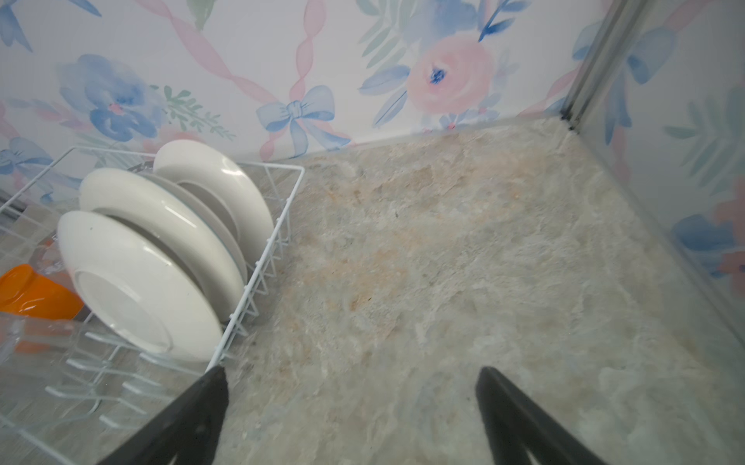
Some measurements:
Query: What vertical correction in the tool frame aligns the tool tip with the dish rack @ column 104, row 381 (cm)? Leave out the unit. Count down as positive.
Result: 22.4
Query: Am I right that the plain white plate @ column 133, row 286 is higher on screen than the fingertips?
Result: yes
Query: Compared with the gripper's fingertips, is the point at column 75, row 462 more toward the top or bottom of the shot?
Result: bottom
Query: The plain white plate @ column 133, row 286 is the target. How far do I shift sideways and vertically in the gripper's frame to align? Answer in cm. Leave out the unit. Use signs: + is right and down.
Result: [-19.4, 5.8]
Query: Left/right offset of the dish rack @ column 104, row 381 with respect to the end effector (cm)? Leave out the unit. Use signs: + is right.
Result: -31.5
